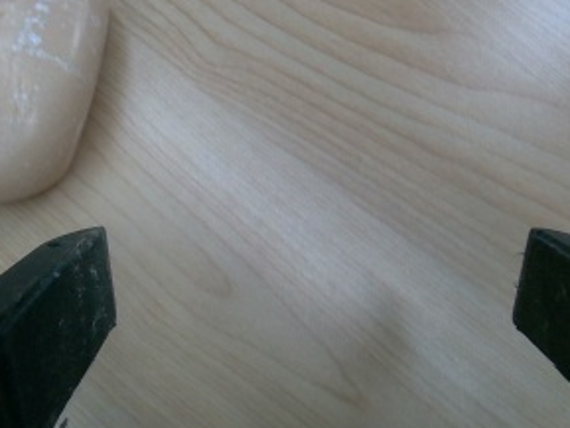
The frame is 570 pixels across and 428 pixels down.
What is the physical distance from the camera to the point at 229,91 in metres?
0.147

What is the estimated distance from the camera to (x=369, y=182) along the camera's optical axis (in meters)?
0.141

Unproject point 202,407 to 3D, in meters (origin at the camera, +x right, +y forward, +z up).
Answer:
(-0.023, 0.115, -0.053)

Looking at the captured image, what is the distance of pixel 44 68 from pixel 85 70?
1.2 centimetres

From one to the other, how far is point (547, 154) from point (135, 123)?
5.56 inches

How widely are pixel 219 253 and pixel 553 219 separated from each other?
0.110 m

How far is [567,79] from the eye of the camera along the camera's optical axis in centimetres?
16.2

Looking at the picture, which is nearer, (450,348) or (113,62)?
(450,348)

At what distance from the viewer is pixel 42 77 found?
4.61 inches

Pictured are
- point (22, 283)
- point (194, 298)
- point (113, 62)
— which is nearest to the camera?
point (22, 283)

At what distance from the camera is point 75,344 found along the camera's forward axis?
7.5 cm

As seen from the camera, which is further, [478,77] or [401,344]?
[478,77]

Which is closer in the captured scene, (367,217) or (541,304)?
(541,304)

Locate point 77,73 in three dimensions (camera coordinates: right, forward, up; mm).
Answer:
(-60, 124, 41)

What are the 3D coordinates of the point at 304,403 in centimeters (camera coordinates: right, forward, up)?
(0.5, 11.8, -5.2)

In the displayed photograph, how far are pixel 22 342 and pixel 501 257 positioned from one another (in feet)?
0.430

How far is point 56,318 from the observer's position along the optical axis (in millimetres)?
69

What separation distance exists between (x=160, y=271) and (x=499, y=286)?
104 mm

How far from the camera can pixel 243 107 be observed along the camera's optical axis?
146 mm

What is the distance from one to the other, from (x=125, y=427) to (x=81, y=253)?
6.0 centimetres

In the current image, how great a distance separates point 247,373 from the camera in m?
0.119

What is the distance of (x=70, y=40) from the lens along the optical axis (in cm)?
12.3

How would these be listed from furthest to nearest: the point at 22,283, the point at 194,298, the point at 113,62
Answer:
the point at 113,62 → the point at 194,298 → the point at 22,283
